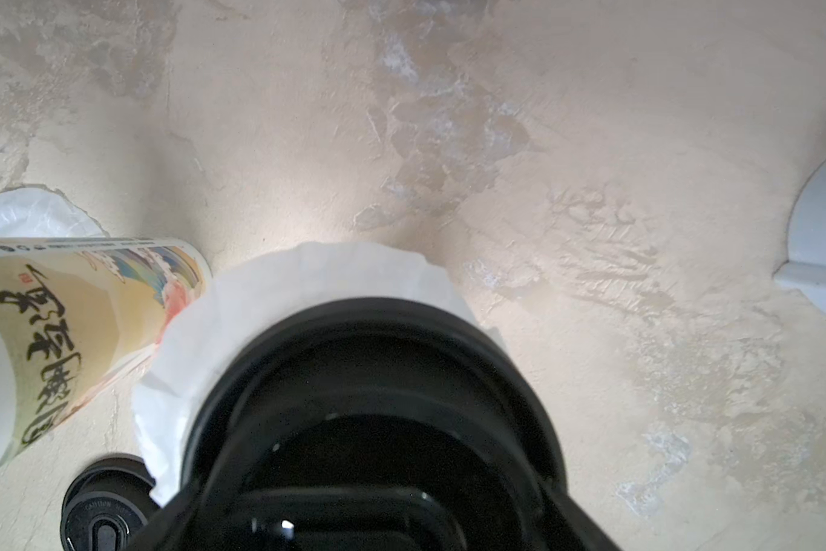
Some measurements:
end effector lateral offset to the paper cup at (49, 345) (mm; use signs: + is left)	109
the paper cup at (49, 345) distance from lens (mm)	138
